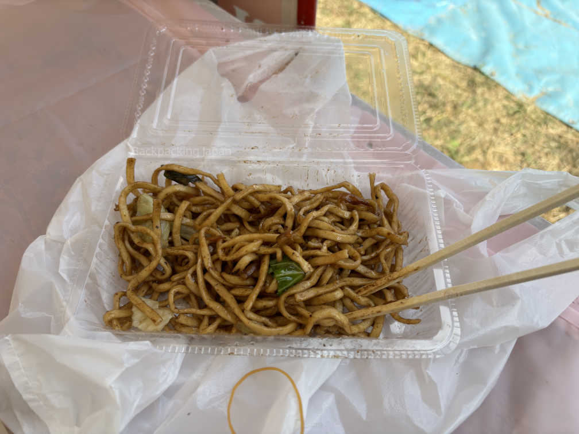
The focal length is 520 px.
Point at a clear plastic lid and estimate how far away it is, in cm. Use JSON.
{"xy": [273, 84], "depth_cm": 34.6}
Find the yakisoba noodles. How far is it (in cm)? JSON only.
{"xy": [254, 256], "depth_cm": 27.7}
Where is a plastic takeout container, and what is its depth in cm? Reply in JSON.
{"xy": [284, 163], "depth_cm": 31.2}
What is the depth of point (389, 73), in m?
0.341
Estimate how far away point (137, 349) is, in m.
0.248
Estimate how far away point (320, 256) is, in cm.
27.8
